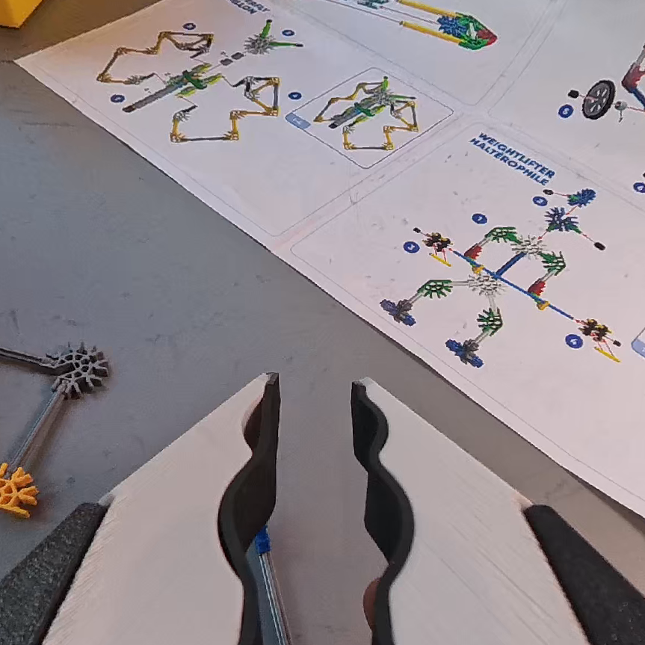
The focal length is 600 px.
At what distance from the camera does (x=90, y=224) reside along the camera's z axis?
26.7cm

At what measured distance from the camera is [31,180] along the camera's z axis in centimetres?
28.4

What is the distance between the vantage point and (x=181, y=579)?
7.6 centimetres

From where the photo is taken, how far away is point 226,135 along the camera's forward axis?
314mm

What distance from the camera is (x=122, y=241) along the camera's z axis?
0.262 meters

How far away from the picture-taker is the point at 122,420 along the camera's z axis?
20.3 cm

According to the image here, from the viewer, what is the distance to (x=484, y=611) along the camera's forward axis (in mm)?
72
